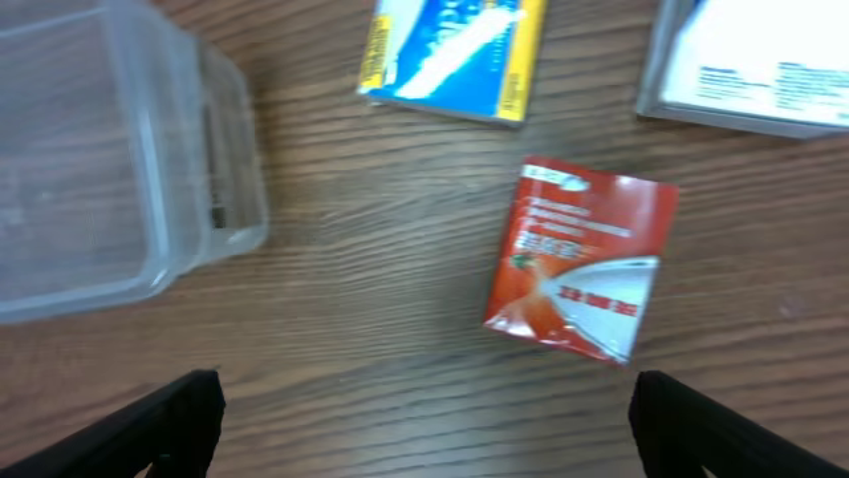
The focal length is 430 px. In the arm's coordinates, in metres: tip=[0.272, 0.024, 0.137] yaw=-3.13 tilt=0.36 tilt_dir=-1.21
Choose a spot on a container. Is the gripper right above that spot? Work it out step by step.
Container: pixel (84, 47)
Spot straight below the gripper: (455, 277)
Offset right in the image ≈ -0.233 m
Offset up in the image ≈ 0.135 m
Image right, in the arm's axes = (cos(yaw), sin(yaw)) = (cos(-3.13), sin(-3.13)) = (-1.000, -0.012)
Image up, in the arm's axes = (-sin(yaw), cos(yaw)) = (0.012, -1.000)
Move = offset right × image right + offset up × image up = -0.233 × (-1.000, -0.012) + 0.135 × (0.012, -1.000) = (0.235, -0.132) m
Target = tip + move = (0.272, 0.024) + (0.235, -0.132) = (0.507, -0.108) m
Distance to move = √(0.235² + (-0.132)²) = 0.270 m
Lined up (within 0.02 m)? 0.270 ≥ 0.02, so no
